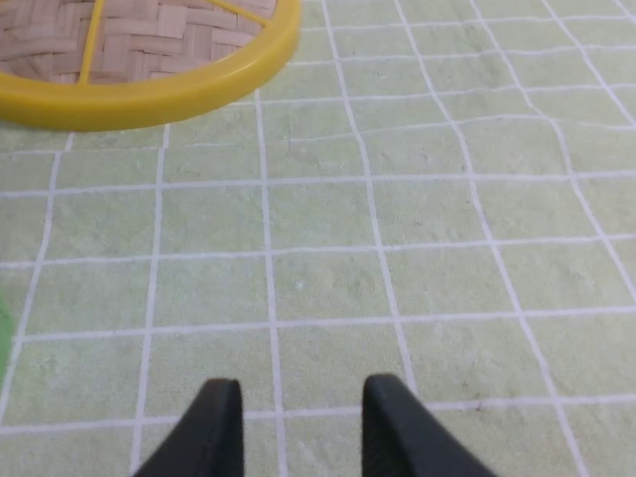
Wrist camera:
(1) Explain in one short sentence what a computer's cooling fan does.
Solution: It moves air through the computer to carry heat away from its parts.
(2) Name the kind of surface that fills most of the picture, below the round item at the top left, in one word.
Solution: Tiles
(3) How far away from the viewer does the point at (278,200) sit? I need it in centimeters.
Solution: 30.9 centimeters.
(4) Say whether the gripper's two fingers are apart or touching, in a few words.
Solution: Apart, with a gap between
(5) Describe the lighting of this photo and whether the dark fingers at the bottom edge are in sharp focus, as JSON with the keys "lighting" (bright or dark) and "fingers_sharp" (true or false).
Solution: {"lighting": "bright", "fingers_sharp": false}
